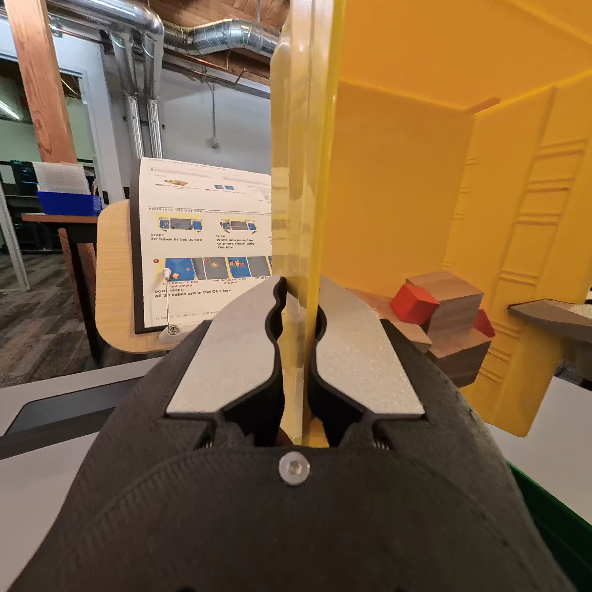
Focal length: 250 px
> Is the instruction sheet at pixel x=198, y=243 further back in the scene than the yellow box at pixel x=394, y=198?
yes
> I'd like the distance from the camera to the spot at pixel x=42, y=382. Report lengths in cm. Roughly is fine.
45cm
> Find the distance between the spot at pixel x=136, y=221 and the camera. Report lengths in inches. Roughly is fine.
14in
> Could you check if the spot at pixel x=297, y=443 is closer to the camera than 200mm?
yes
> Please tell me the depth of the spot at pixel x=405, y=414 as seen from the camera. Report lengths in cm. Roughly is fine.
6cm
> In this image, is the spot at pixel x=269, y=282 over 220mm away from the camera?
no
